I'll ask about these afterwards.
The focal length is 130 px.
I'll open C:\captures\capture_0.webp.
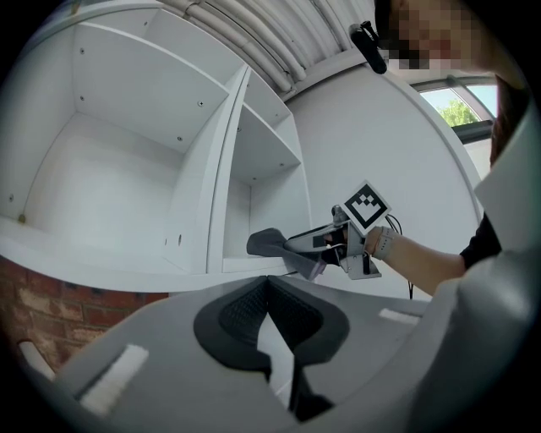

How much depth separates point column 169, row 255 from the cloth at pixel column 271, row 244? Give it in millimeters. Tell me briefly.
73 mm more distance.
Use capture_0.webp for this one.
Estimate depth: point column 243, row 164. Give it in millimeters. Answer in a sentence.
Point column 243, row 164 sits about 406 mm away.
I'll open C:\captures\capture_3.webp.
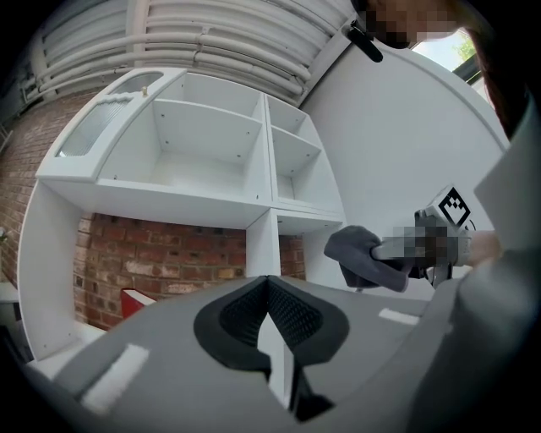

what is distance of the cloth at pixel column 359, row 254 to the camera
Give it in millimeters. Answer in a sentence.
That's 184 mm.
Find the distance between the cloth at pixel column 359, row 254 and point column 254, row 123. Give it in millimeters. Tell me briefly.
Somewhere around 490 mm.
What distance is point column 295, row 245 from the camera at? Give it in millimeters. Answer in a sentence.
The depth is 663 mm.
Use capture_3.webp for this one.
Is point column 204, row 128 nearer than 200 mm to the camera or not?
no
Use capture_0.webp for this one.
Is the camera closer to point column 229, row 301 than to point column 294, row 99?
yes
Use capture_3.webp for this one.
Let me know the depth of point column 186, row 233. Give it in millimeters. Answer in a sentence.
I'd say 456 mm.
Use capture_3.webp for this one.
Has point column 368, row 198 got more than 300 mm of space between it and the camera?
yes
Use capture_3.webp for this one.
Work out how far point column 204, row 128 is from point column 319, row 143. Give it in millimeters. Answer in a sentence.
It comes to 511 mm.
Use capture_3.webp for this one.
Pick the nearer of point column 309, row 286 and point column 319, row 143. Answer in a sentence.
Point column 309, row 286 is closest.
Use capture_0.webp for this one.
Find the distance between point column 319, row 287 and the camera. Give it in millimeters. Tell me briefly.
81 mm or so.
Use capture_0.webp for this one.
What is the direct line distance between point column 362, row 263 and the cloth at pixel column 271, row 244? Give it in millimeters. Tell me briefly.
Straight line: 171 mm.
